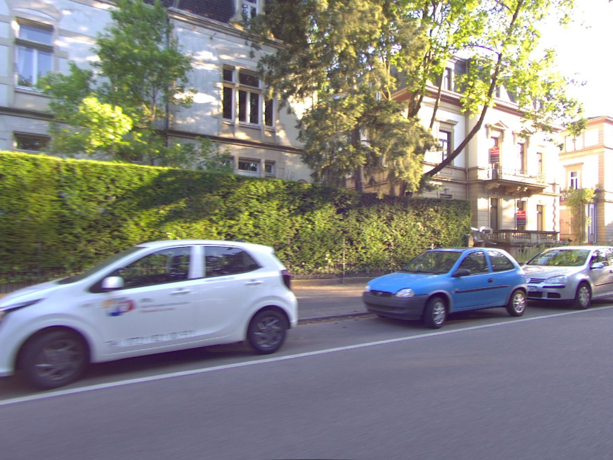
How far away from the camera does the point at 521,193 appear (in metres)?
26.7

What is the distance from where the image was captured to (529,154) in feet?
89.2

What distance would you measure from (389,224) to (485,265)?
655 cm

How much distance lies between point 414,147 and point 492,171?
1686 centimetres

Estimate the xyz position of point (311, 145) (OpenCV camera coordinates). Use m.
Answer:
(0.18, -2.77, 12.96)

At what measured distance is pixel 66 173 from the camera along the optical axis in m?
9.05

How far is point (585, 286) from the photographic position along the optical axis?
29.6ft

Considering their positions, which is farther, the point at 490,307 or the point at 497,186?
the point at 497,186

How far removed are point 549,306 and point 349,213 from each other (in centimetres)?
665

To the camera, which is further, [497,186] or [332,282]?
[497,186]

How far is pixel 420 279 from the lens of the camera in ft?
21.6

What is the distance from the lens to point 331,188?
1293 cm

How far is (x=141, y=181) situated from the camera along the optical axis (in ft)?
32.1

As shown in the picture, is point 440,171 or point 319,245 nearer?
point 319,245

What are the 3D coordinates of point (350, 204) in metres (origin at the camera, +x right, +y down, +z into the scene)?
(1.53, -0.84, 13.04)

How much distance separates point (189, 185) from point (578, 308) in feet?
31.6

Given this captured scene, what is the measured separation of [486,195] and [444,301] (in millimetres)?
20407

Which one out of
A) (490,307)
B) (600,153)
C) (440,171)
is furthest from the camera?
(600,153)

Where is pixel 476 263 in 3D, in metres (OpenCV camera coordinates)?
(3.38, 0.65, 7.44)

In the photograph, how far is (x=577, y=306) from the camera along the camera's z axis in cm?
798

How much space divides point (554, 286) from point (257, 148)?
42.0ft

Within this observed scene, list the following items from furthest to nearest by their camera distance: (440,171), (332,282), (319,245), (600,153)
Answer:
1. (600,153)
2. (440,171)
3. (319,245)
4. (332,282)

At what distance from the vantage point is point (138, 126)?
10888 mm
